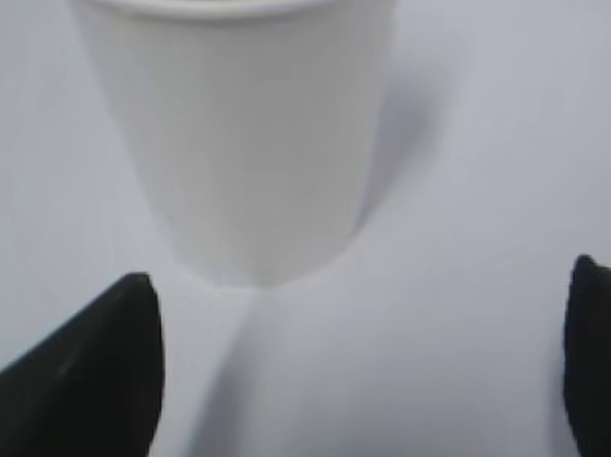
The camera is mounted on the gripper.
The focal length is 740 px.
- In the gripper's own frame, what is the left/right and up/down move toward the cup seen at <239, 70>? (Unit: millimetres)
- To line the gripper up with the cup seen at <239, 70> in its own frame, it should move 21 millimetres to the left and 34 millimetres up.
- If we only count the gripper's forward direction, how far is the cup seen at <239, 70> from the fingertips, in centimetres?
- I'd say 2.7 centimetres.
